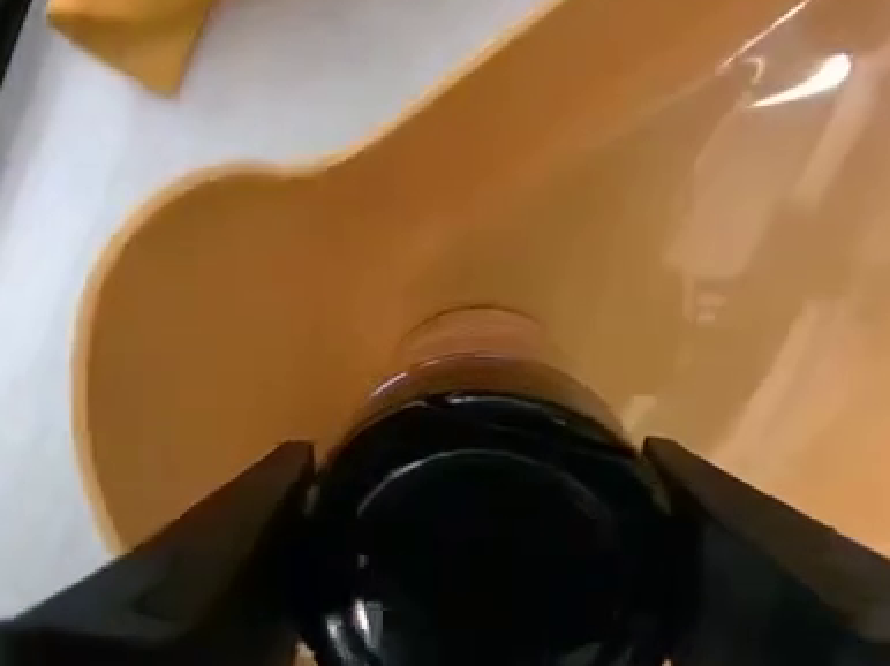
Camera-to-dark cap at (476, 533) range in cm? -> 8.3 cm.
